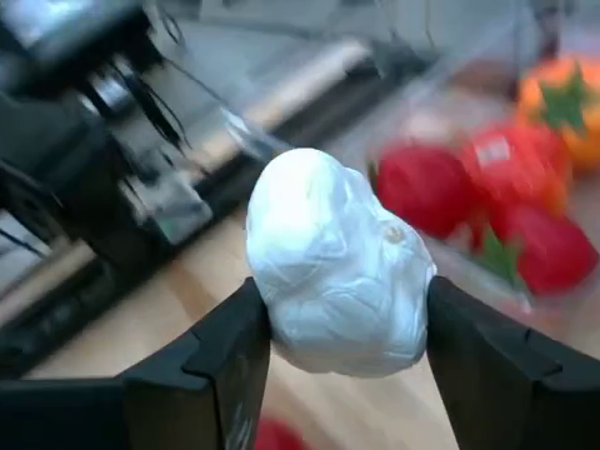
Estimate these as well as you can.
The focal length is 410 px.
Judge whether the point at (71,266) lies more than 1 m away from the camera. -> no
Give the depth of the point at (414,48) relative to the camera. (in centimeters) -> 46.8 cm
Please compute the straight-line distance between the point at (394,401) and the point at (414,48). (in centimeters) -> 39.6 cm
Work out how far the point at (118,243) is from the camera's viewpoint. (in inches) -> 14.4 in
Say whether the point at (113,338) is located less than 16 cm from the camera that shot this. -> no
